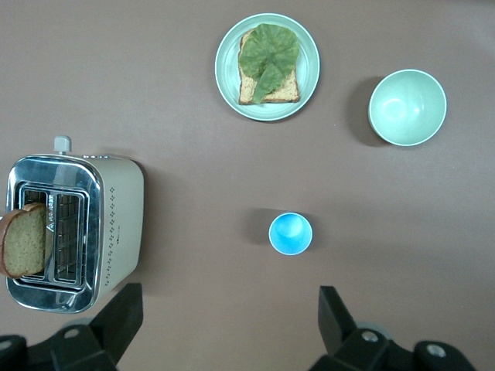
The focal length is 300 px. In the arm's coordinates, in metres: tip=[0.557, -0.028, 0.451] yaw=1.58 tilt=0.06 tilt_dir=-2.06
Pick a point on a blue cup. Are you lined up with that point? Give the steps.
Blue cup: pixel (291, 231)
Where the gripper would land: (257, 205)
Offset right in the picture ~ 0.068 m
Offset up in the picture ~ -0.052 m
Picture right, in the arm's axes = (cos(yaw), sin(yaw)) = (cos(1.58), sin(1.58)) = (-0.009, 1.000)
Picture up, in the arm's axes = (-sin(yaw), cos(yaw)) = (-1.000, -0.009)
Move = offset right * picture right + offset up * picture up = 0.068 * (-0.009, 1.000) + (-0.052) * (-1.000, -0.009) = (0.051, 0.068) m
Goal = tip + move = (0.557, -0.028) + (0.051, 0.068) = (0.608, 0.040) m
Distance to move = sqrt(0.051**2 + 0.068**2) = 0.085 m
Lined up (within 0.02 m)? 0.085 >= 0.02, so no
